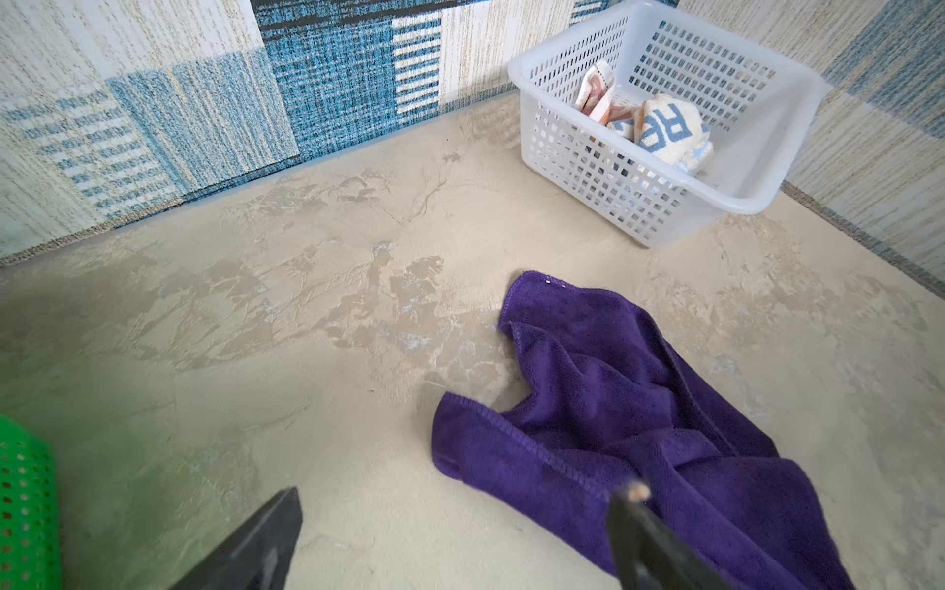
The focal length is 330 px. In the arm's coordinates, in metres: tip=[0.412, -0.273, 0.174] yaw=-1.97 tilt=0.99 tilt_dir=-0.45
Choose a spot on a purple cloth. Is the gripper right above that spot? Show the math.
Purple cloth: pixel (621, 416)
Going straight down, the gripper lands at: (431, 484)
Offset right in the image ≈ 0.137 m
Offset up in the image ≈ 0.040 m
Image right, in the arm's axes = (cos(yaw), sin(yaw)) = (cos(-1.97), sin(-1.97)) = (-0.389, -0.921)
Image up, in the arm's axes = (-sin(yaw), cos(yaw)) = (0.921, -0.389)
Move = offset right * image right + offset up * image up = 0.137 * (-0.389, -0.921) + 0.040 * (0.921, -0.389) = (-0.016, -0.142) m
Target = tip + move = (0.412, -0.273) + (-0.016, -0.142) = (0.396, -0.415) m
Length of the move = sqrt((-0.016)^2 + (-0.142)^2) = 0.143 m
Lined up (within 0.02 m)? 0.143 >= 0.02, so no
